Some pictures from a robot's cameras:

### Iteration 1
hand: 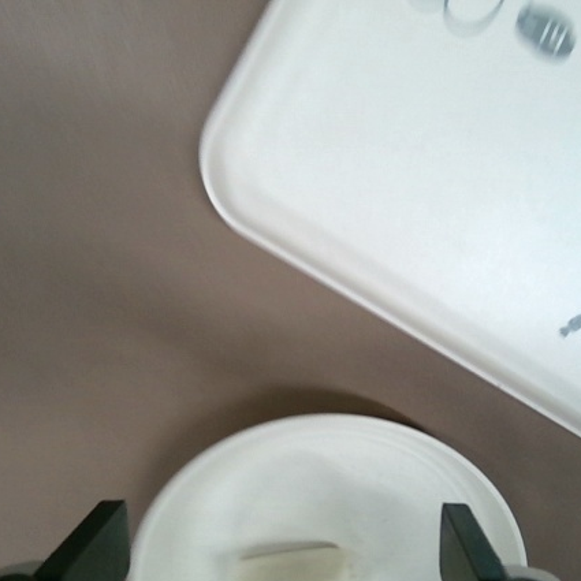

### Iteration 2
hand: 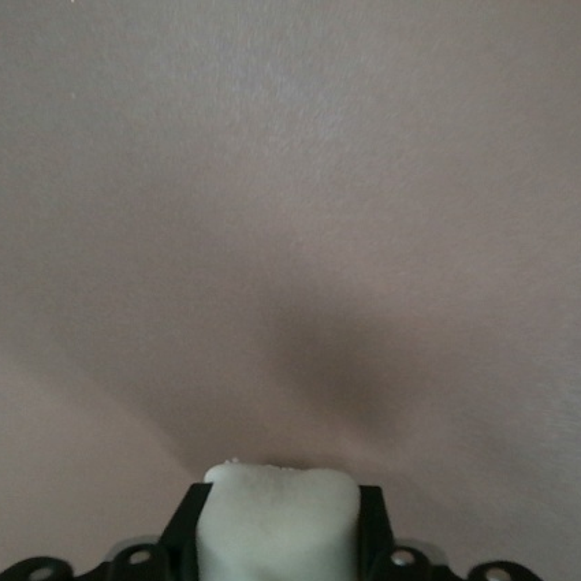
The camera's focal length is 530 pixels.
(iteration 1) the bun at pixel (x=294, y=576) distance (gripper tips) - 13 centimeters
